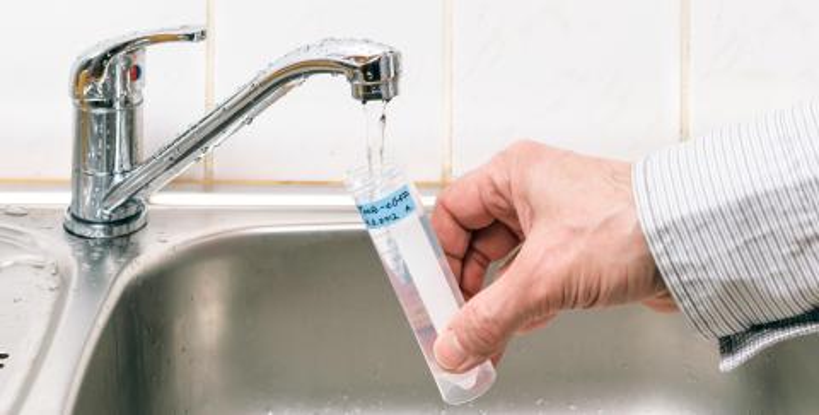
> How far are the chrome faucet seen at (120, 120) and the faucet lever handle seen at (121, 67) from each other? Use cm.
3.2
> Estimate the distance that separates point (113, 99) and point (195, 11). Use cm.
12.1
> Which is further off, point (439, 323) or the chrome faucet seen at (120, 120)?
chrome faucet seen at (120, 120)
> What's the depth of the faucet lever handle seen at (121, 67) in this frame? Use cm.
96.6
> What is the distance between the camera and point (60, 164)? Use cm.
108.3
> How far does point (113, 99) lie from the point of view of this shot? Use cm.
97.5
